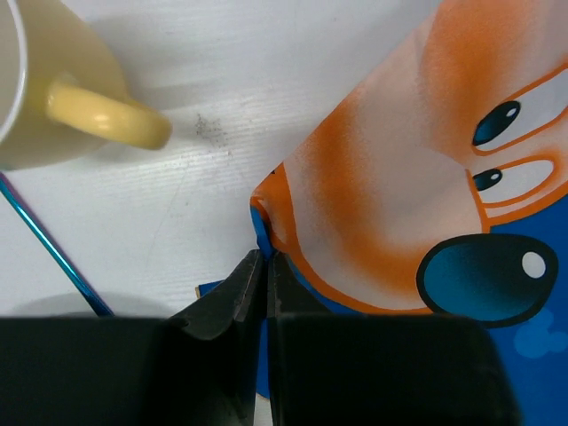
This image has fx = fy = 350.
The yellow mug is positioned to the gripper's left.
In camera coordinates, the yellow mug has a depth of 0.114 meters.
